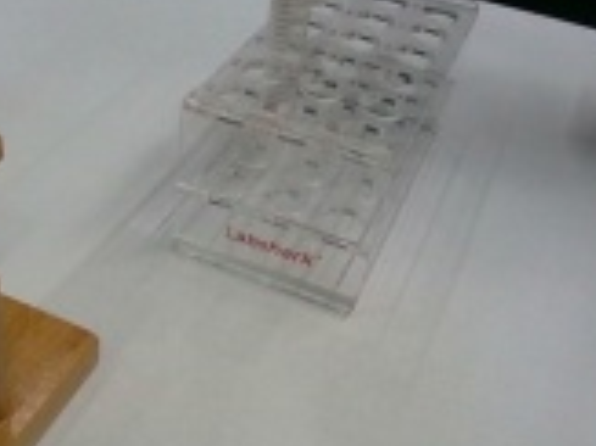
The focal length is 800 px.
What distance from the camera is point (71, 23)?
47.3 cm

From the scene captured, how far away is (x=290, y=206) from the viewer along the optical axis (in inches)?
11.86

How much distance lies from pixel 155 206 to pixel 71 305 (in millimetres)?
72

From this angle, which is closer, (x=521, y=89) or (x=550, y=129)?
(x=550, y=129)

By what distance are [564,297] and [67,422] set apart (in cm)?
21.0

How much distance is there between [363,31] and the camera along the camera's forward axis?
1.167 feet

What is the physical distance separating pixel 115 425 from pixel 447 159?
0.233 meters

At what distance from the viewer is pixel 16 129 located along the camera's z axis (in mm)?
380

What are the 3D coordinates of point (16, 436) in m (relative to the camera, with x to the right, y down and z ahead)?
(-0.085, 0.065, 0.229)

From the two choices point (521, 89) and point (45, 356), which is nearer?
point (45, 356)

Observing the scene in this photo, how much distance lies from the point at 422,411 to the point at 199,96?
0.451ft

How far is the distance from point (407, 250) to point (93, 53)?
0.220m

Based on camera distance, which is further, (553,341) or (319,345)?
(553,341)

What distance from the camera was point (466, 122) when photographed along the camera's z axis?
449 mm

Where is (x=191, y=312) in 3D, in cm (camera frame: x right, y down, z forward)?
(-4.1, 3.5, 30.3)

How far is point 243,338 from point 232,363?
1.4 centimetres

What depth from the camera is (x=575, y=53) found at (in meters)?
0.535

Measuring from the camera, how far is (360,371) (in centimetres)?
29.4

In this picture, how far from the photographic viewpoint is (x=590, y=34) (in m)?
0.562

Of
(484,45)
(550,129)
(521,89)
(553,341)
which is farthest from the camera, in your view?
(484,45)

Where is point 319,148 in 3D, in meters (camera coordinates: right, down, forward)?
(0.007, -0.026, 0.281)

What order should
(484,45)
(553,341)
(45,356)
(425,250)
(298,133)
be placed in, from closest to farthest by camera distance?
(45,356), (298,133), (553,341), (425,250), (484,45)

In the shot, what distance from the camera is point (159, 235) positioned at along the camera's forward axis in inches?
13.18
